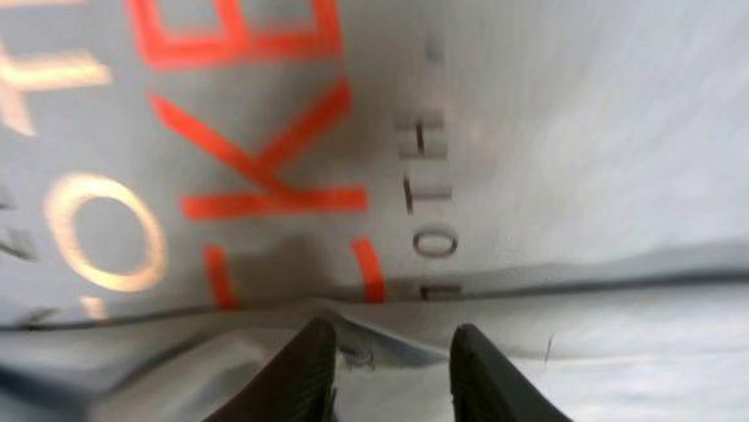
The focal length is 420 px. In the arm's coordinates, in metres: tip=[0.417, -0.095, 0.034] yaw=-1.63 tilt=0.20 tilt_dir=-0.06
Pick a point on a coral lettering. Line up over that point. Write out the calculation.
Coral lettering: at (230, 154)
Spot straight below the gripper: (393, 267)
Error right in the picture: about -0.049 m
Error up in the picture: about 0.036 m
Picture right, in the arm's axes = (cos(yaw), sin(yaw)) = (cos(-1.63), sin(-1.63)) = (-0.059, -0.998)
Picture up, in the arm's axes = (-sin(yaw), cos(yaw)) = (0.998, -0.059)
Move = error right * picture right + error up * picture up = -0.049 * (-0.059, -0.998) + 0.036 * (0.998, -0.059) = (0.039, 0.047) m
Target = tip + move = (0.417, -0.095) + (0.039, 0.047) = (0.456, -0.048) m
Distance to move = sqrt(0.039^2 + 0.047^2) = 0.061 m
Lined up before the move (within 0.02 m)? 0.061 >= 0.02, so no
